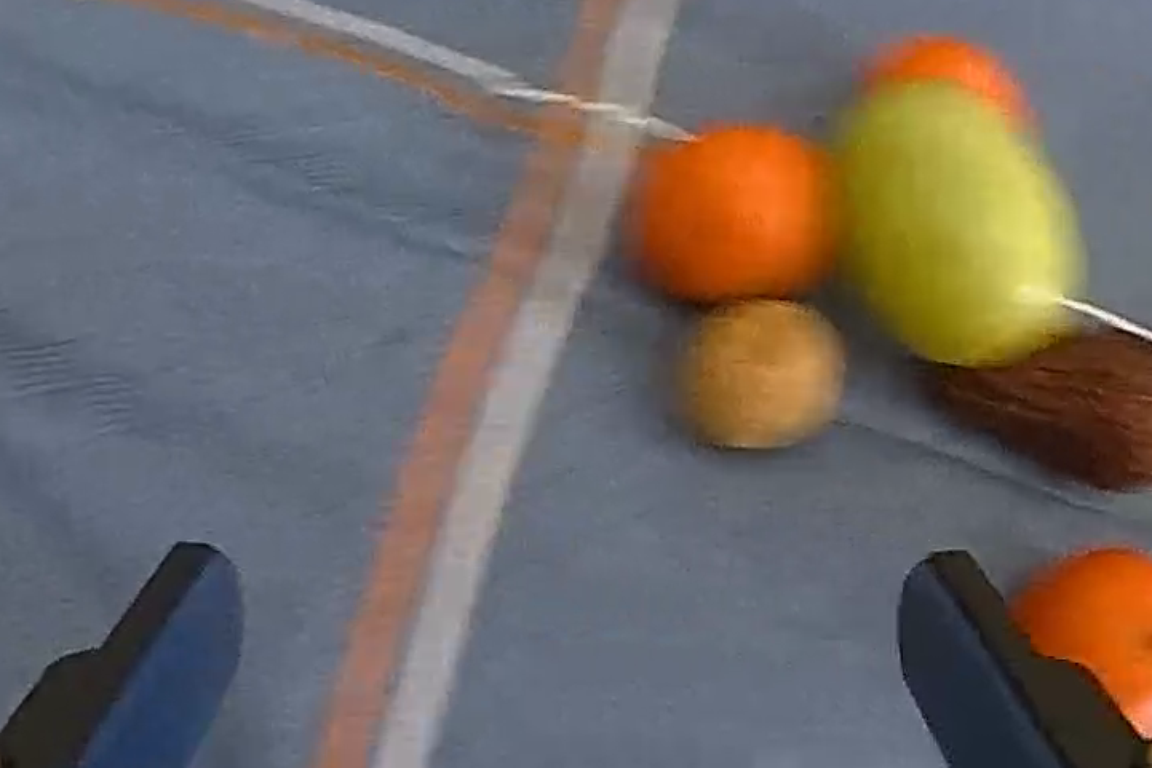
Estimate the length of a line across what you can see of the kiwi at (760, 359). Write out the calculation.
Real size ≈ 2.6 cm
Endpoints: (760, 300), (760, 451)
Apparent size = 451 - 300 = 151 px
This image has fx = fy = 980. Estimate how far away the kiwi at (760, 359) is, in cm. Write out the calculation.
Distance = focal length × real size / apparent size = 980 × 2.6 / 151 = 16.9 cm
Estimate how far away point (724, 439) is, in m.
0.17
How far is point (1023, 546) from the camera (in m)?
0.17
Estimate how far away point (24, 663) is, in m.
0.14
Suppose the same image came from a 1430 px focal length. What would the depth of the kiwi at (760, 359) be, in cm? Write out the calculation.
Distance = focal length × real size / apparent size = 1430 × 2.6 / 151 = 24.6 cm
